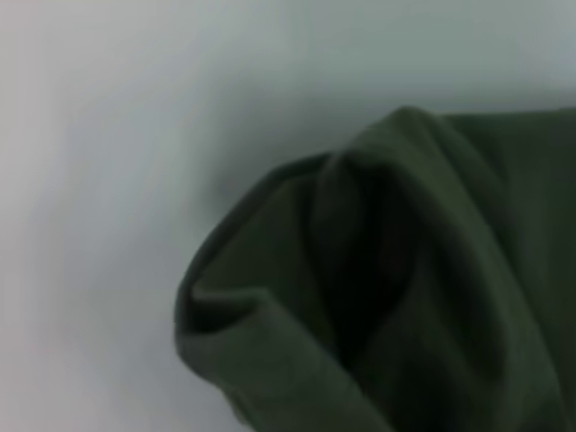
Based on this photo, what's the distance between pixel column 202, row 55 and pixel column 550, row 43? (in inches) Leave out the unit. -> 4.1
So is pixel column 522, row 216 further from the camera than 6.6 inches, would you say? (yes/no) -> Yes.
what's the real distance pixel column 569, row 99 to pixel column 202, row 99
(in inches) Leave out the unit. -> 4.4
